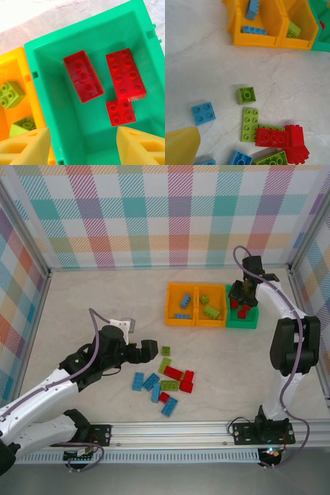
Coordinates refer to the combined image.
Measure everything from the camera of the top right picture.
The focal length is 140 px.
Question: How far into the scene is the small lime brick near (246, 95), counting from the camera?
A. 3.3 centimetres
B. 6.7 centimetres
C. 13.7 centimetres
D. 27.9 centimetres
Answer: D.

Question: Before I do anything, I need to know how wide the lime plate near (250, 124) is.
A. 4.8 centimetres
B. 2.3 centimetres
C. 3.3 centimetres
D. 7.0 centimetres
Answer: C.

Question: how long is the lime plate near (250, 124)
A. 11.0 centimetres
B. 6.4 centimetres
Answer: B.

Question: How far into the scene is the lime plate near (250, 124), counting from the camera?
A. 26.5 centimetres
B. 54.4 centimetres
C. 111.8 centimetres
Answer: A.

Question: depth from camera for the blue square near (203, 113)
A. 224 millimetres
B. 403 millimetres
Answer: A.

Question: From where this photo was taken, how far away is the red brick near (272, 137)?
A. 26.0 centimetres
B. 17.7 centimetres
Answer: A.

